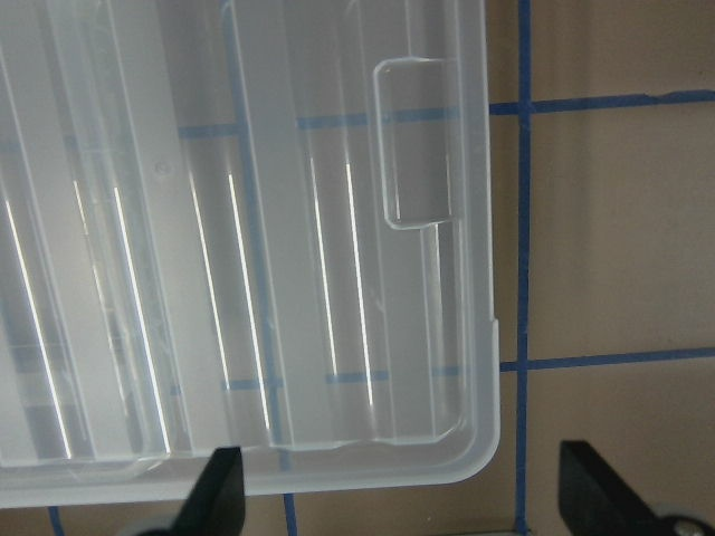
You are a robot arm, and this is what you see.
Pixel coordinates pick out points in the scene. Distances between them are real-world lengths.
Straight-line distance, the spot at pixel (474, 208) to the spot at pixel (642, 105): 26cm.
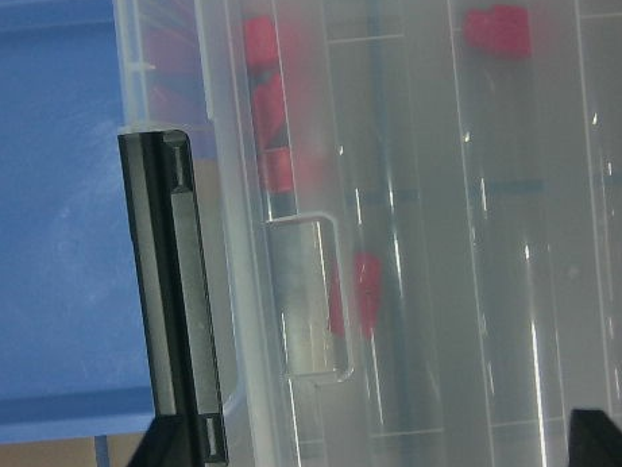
Straight-line distance, the spot at pixel (54, 273) to the spot at pixel (39, 389): 9cm.
